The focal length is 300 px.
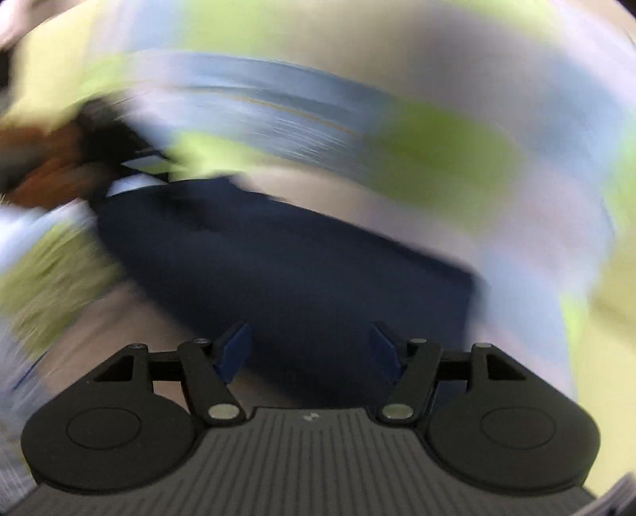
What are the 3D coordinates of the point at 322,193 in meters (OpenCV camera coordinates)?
(0.011, -0.104, 0.432)

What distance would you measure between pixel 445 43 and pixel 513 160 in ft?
0.61

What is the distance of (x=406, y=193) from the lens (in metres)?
0.41

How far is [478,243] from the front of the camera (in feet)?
1.29

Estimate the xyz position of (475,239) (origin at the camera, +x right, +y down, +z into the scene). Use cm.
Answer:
(23.7, -3.6, 39.4)

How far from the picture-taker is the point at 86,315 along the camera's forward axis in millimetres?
226

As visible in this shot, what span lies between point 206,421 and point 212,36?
0.51 metres

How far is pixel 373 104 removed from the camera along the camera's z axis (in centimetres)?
36.3

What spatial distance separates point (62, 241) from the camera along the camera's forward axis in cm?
28.6

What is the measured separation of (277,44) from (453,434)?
0.47 meters

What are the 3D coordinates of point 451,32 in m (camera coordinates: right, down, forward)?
(0.183, -0.311, 0.276)

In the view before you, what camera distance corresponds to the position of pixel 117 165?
23.0 cm

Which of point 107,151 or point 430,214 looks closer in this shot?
point 107,151

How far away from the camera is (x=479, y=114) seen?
1.050ft

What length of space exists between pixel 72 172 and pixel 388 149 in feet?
1.29

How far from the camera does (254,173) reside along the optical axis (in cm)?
45.7

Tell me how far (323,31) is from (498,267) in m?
0.43

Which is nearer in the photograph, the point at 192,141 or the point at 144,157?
the point at 144,157

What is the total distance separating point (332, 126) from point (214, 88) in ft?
0.68

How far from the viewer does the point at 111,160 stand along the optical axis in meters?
0.22
